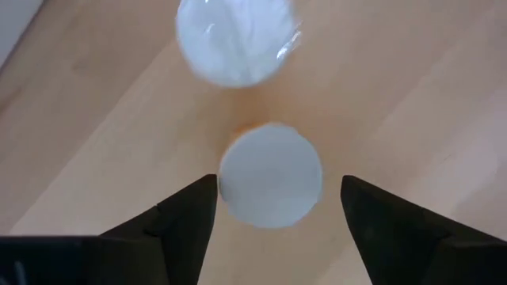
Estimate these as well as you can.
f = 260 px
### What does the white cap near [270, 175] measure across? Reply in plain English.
For the white cap near [270, 175], the width is 4.3 cm.

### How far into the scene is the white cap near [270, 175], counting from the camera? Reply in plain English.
Relative to the camera, the white cap near [270, 175] sits at a depth of 10.6 cm.

